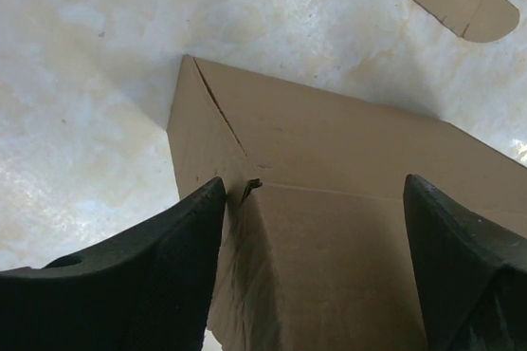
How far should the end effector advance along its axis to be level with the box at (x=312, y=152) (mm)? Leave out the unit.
36
